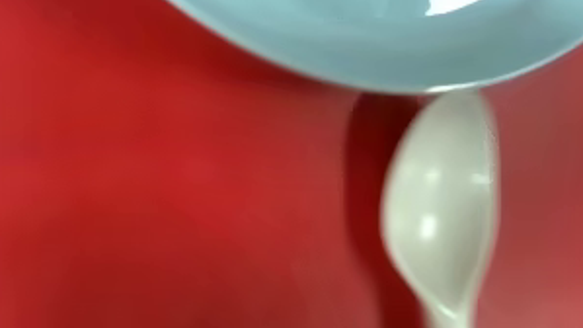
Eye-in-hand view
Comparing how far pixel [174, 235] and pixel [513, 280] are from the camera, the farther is pixel [513, 280].
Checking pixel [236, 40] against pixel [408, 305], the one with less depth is pixel [236, 40].
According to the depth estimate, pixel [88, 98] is 12.6 centimeters from the camera.
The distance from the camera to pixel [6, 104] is 12.0 centimeters.
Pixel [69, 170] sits 12.7 centimeters from the camera.
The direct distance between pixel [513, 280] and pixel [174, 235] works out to 10.1 centimeters.
